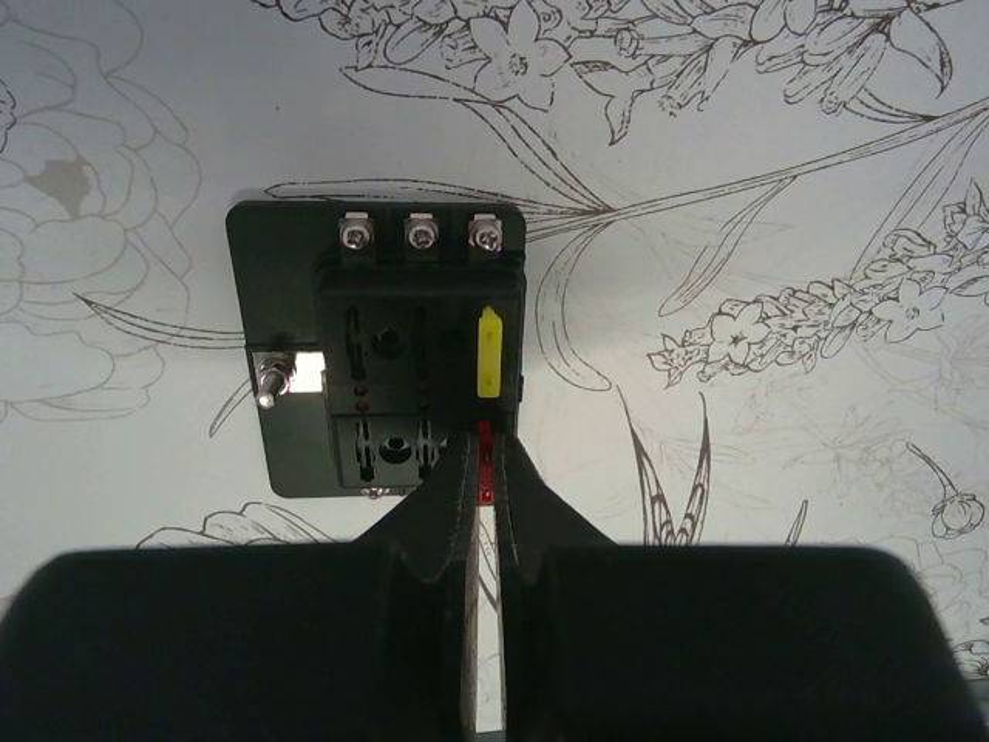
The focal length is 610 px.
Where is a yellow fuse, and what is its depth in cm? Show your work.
Position in the image: (490, 351)
Opposite edges: (489, 306), (489, 398)
Span in pixels = 398 - 306 = 92 px
Real span ≈ 2.2 cm
Depth = focal length * real span / span in pixels = 610 * 2.2 / 92 = 14.6 cm
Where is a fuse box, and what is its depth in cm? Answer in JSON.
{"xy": [387, 364], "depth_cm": 14.2}
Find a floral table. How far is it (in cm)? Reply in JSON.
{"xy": [742, 186], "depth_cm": 15.1}
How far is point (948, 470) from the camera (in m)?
0.203
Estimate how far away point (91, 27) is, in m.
0.124
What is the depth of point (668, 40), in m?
0.134
